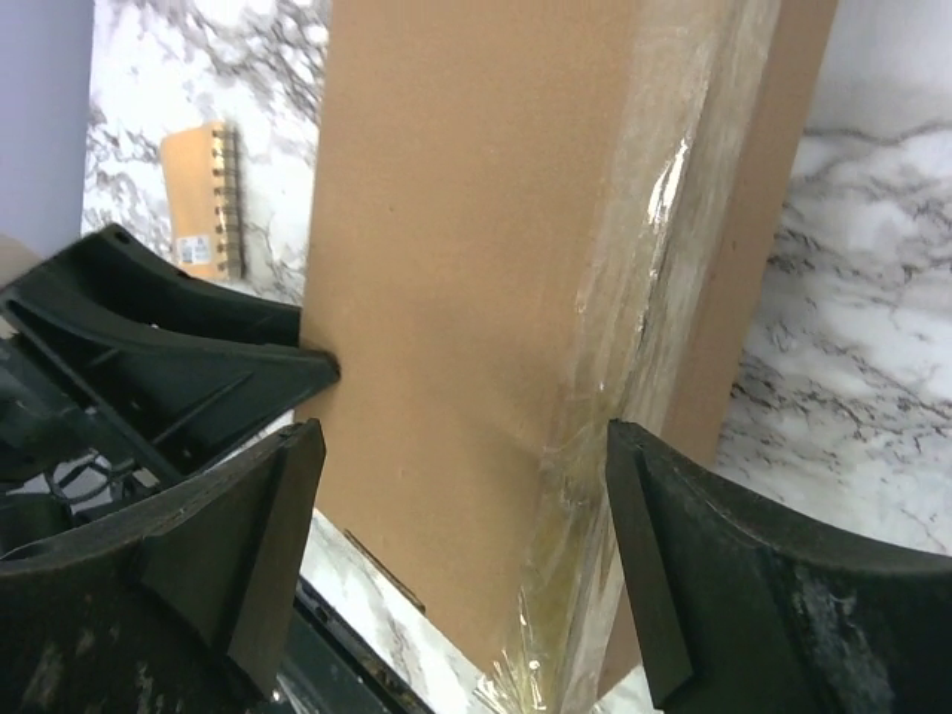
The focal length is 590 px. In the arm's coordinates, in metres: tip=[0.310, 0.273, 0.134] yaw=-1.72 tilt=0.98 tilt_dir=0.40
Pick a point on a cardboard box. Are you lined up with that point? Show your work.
Cardboard box: pixel (554, 179)
Going straight down, the gripper lands at: (538, 416)
Gap right in the image ≈ 0.008 m
Gap up in the image ≈ 0.070 m
Image right, in the arm's axes = (cos(yaw), sin(yaw)) = (cos(-1.72), sin(-1.72)) = (-0.149, -0.989)
Image up, in the arm's axes = (-sin(yaw), cos(yaw)) = (0.989, -0.149)
Move = gap right × image right + gap up × image up = 0.008 × (-0.149, -0.989) + 0.070 × (0.989, -0.149) = (0.068, -0.018) m
Target = tip + move = (0.310, 0.273) + (0.068, -0.018) = (0.378, 0.255) m
Length of the move = √(0.068² + (-0.018)²) = 0.070 m
Lined up (within 0.02 m)? 0.070 ≥ 0.02, so no
